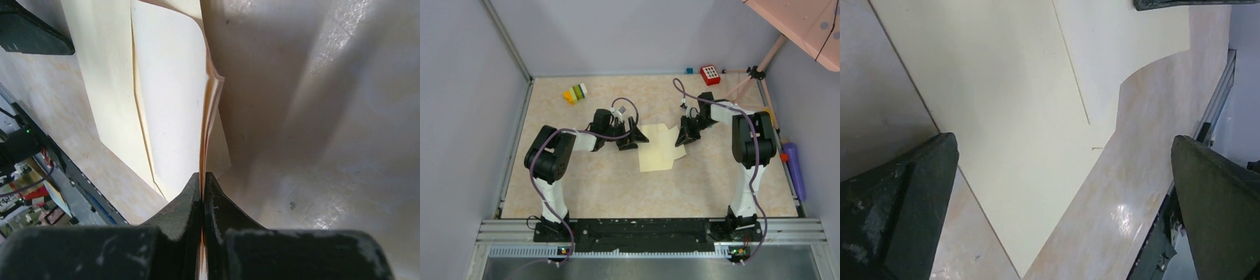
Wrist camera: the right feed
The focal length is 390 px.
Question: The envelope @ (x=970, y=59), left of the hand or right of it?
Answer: left

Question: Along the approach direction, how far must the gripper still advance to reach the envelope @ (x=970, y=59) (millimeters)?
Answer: about 31 millimeters

